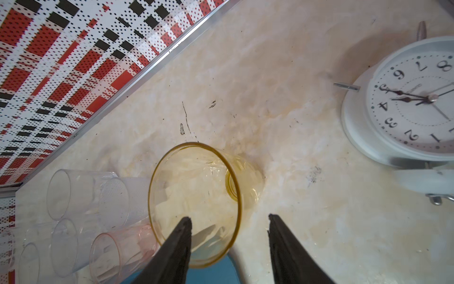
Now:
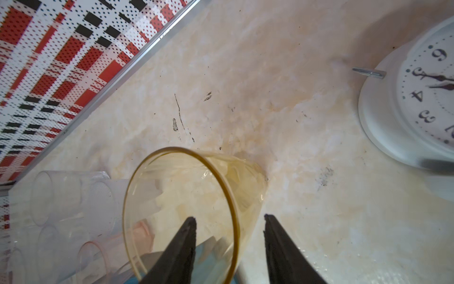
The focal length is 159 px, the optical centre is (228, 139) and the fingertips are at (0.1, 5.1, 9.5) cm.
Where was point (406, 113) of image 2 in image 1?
[374, 119]
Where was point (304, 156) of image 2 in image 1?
[296, 156]
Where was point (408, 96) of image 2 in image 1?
[376, 106]
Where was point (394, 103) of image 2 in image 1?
[365, 112]
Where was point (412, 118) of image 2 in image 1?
[379, 124]
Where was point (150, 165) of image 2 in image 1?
[169, 160]
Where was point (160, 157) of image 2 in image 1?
[179, 151]
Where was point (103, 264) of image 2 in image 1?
[116, 253]
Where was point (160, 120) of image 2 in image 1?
[168, 125]
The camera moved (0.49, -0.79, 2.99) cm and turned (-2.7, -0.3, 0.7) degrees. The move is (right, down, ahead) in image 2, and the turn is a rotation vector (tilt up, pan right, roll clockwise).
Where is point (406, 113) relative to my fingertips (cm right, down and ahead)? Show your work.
Same point in image 1: (374, 119)
Lens distortion: small
With the camera's turn undone = (374, 119) rotated by (2.7, 0.3, -0.7) degrees = (376, 109)
Disparity in x = 376 - 406 = -30 px
Pixels from centre = 376 - 228 = 148 px
Depth = (focal length × move right - pixels from centre × move ahead) / disparity = (159 × 0.49 - 148 × 2.99) / (-30) = (77.91 - 442.52) / (-30) = -364.61 / (-30) = 12.2 cm
Right of the camera = (x - centre x) × depth / focal length = (406 - 228) × 12.2 / 159 = 13.7 cm
Down from the camera = (y - centre y) × depth / focal length = (113 - 139) × 12.2 / 159 = -2.0 cm
Offset = (right, down, depth) - fingertips = (13.7, -2.0, 12.2) - (0.1, 5.1, 9.5) = (13.6, -7.1, 2.7) cm
Would closing now pinch that exact spot? no
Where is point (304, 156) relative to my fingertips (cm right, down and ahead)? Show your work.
Same point in image 1: (296, 156)
Lens distortion: small
With the camera's turn undone = (296, 156) rotated by (2.7, 0.3, -0.7) degrees = (297, 148)
Disparity in y = 148 - 156 = -8 px, too small to triangulate
Estimated depth ≈ 19.5 cm
Right of the camera ≈ 9.3 cm
Down from the camera ≈ 1.9 cm
Offset = (right, down, depth) - fingertips = (9.3, 1.9, 19.5) - (0.1, 5.1, 9.5) = (9.2, -3.2, 10.0) cm
Would closing now pinch that exact spot? no
